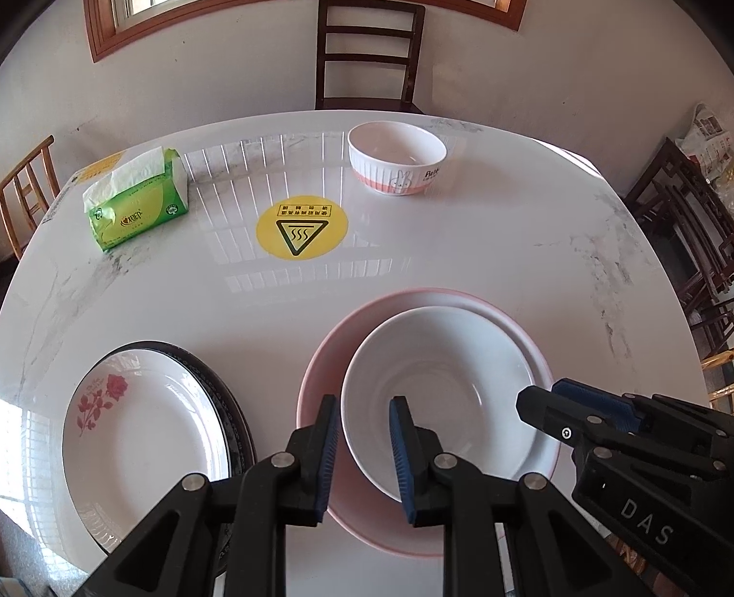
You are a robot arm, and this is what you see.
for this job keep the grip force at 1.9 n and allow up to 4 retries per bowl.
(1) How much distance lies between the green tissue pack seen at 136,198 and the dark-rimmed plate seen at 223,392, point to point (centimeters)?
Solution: 25.8 centimetres
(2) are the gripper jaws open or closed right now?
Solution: they're open
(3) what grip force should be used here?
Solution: 1.9 n
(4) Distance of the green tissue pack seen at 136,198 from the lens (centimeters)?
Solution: 25.3 centimetres
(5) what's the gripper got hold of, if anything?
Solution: it doesn't seem to be holding anything.
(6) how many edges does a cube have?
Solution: 12 edges
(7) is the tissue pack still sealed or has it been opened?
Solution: it's been opened, with a white tissue sticking out of the top.
